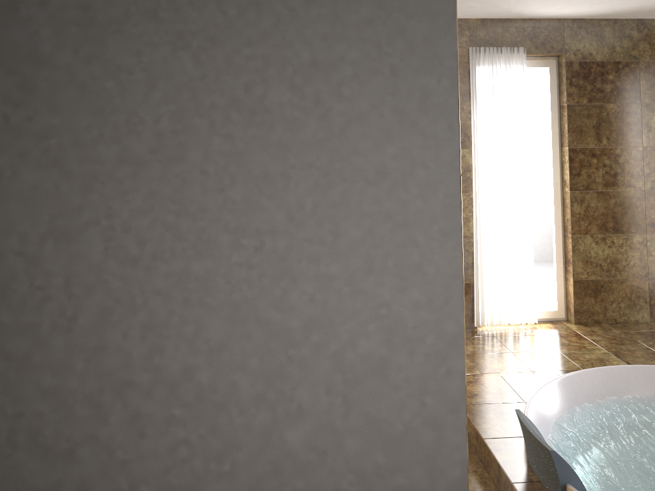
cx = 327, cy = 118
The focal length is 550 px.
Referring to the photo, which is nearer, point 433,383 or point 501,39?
point 433,383

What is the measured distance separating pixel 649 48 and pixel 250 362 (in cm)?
498

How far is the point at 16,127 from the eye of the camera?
0.57m

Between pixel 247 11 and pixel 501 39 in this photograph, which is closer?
pixel 247 11

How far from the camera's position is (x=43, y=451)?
1.81 feet

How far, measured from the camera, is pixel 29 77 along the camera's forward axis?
570mm

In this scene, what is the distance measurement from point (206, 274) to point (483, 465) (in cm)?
254

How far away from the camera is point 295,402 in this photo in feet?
1.87

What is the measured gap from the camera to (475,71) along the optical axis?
4.48 m

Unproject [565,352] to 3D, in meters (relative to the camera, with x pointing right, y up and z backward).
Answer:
(1.67, -1.64, -3.87)

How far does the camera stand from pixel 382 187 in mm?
588

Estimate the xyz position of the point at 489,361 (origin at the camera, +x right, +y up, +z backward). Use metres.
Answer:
(1.09, -1.64, -3.72)

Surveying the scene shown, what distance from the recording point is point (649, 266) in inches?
178

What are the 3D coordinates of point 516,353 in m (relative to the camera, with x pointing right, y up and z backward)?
(1.32, -1.64, -3.86)

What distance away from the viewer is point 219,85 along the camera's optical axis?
0.58 m

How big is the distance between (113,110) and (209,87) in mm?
101

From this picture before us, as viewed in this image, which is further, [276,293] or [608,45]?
[608,45]

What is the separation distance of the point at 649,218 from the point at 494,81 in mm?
1708

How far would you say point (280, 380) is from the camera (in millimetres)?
570

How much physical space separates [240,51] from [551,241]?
7349 mm

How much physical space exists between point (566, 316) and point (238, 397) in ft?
15.5
